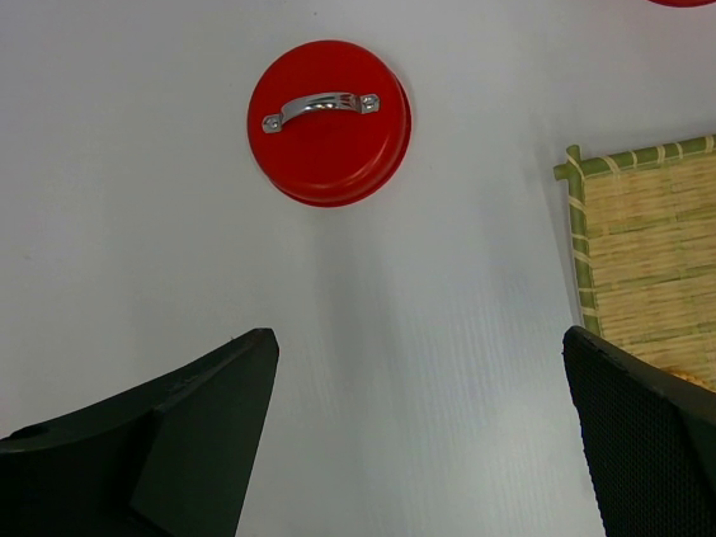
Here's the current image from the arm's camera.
Any idea how wide the red lid located at (328, 109) is?
[A] 20.2 centimetres [B] 10.3 centimetres
Answer: B
